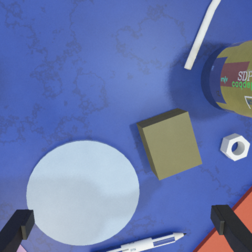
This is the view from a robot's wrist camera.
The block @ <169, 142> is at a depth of 20 cm.
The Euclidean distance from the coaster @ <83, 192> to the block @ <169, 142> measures 8 cm.
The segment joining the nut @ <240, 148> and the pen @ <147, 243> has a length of 11 cm.
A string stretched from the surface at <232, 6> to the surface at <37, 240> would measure 25 cm.
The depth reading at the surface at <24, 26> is 19 cm.
